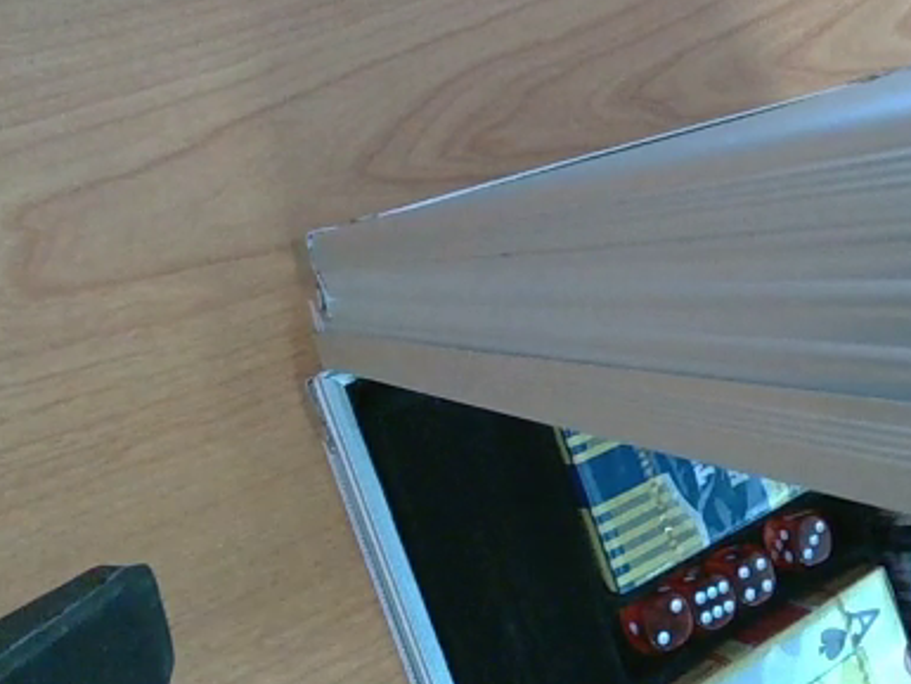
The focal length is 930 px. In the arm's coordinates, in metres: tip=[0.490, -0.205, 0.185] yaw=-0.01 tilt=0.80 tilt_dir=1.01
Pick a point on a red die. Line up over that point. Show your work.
Red die: at (656, 621)
Going straight down, the gripper lands at: (287, 549)
Gap right in the picture ≈ 0.099 m
Gap up in the picture ≈ -0.021 m
Picture right, in the arm's axes = (cos(yaw), sin(yaw)) = (cos(-0.01), sin(-0.01)) = (1.000, -0.010)
Picture up, in the arm's axes = (-sin(yaw), cos(yaw)) = (0.010, 1.000)
Move = gap right * picture right + gap up * picture up = 0.099 * (1.000, -0.010) + (-0.021) * (0.010, 1.000) = (0.099, -0.022) m
Target = tip + move = (0.490, -0.205) + (0.099, -0.022) = (0.589, -0.227) m
Distance to move = sqrt(0.099^2 + (-0.022)^2) = 0.101 m
Lined up before the move (within 0.02 m)? 0.101 >= 0.02, so no
